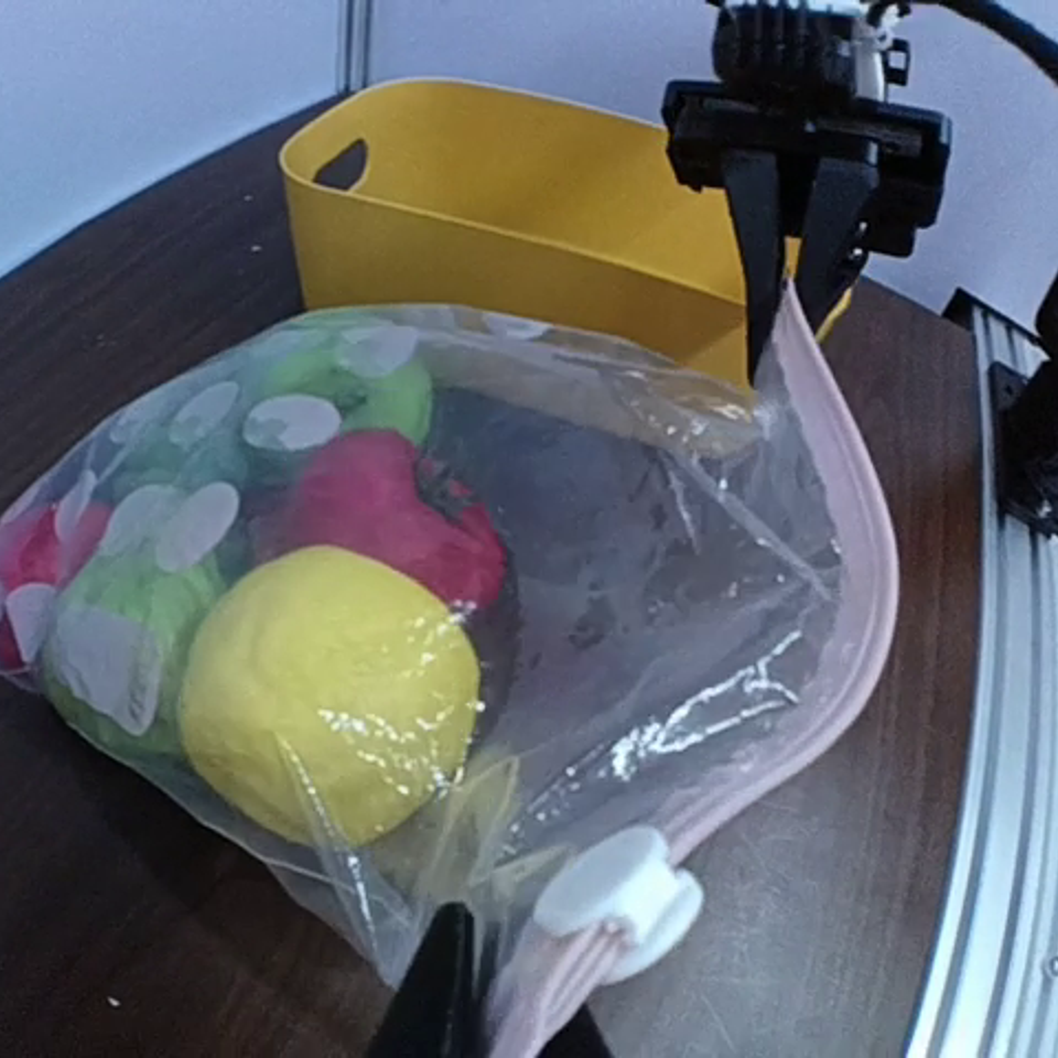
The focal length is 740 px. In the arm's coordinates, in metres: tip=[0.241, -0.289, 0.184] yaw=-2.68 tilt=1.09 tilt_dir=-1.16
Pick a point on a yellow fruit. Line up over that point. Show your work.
Yellow fruit: pixel (333, 677)
Where the gripper would land: (438, 1001)
Offset right in the picture ≈ -0.034 m
Offset up in the picture ≈ 0.069 m
Picture right, in the arm's axes = (cos(yaw), sin(yaw)) = (cos(-2.68), sin(-2.68)) = (-0.895, -0.445)
Picture up, in the arm's axes = (-sin(yaw), cos(yaw)) = (0.445, -0.895)
Move = offset right * picture right + offset up * picture up = -0.034 * (-0.895, -0.445) + 0.069 * (0.445, -0.895) = (0.061, -0.047) m
Target = tip + move = (0.241, -0.289) + (0.061, -0.047) = (0.302, -0.336) m
Length of the move = sqrt(0.061^2 + (-0.047)^2) = 0.077 m
Already lined up (within 0.02 m)? 0.077 >= 0.02, so no
